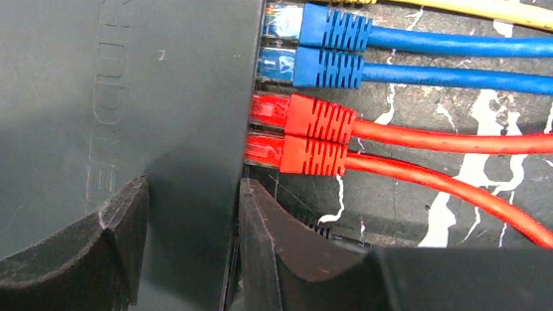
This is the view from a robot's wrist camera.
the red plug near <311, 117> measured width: 0.5 inches
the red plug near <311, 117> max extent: 1.3 inches
